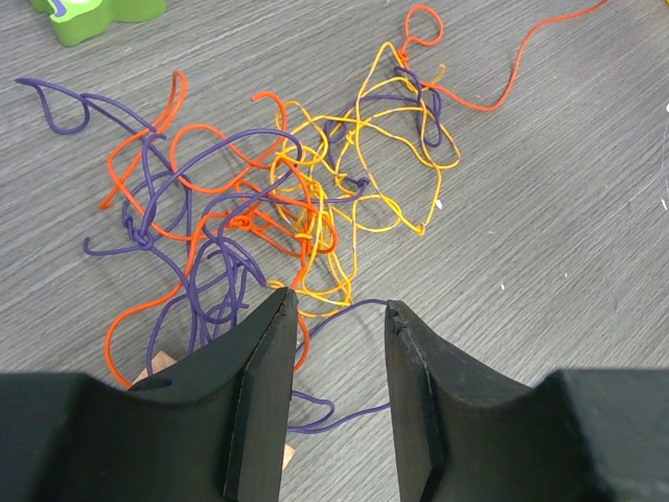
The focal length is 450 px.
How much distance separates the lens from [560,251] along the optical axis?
28.3 cm

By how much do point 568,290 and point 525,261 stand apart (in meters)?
0.04

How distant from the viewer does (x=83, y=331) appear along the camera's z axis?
0.656 ft

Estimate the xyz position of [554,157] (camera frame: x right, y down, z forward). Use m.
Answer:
(0.147, -0.063, 0.296)

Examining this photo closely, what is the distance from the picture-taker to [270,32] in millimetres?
254

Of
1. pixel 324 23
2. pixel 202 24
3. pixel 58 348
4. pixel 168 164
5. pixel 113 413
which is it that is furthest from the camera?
pixel 324 23

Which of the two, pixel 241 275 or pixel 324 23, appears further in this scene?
pixel 324 23

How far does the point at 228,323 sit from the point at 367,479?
0.10 m

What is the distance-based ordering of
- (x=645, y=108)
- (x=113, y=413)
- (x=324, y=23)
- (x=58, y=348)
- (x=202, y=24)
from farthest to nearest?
(x=645, y=108), (x=324, y=23), (x=202, y=24), (x=58, y=348), (x=113, y=413)

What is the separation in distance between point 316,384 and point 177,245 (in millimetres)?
96

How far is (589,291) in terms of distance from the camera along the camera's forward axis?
0.931 ft

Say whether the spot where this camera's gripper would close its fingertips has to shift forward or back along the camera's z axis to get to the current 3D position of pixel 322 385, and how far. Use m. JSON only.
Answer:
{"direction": "forward", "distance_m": 0.075}

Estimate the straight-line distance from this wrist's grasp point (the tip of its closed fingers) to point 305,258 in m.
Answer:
0.09

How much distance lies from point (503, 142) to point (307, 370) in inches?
7.39

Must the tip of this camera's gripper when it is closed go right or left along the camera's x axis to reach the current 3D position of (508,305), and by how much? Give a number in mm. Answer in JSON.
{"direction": "right", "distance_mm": 102}

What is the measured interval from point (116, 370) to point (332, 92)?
181 millimetres

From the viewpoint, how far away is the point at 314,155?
24.7 cm

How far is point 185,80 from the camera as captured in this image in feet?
0.77

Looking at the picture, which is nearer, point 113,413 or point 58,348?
point 113,413

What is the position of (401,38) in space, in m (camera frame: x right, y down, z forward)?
(0.042, -0.132, 0.279)

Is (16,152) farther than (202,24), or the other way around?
(202,24)

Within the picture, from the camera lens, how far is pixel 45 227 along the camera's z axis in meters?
0.20

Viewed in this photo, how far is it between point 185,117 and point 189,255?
7.2 cm

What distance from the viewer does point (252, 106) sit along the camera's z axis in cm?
24.3

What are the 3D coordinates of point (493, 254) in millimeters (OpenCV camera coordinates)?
(96, 2, 268)

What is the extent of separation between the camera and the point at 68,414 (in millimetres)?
33

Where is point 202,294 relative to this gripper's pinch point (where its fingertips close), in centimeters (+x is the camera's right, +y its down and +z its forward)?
(-6.4, 0.2, 6.8)
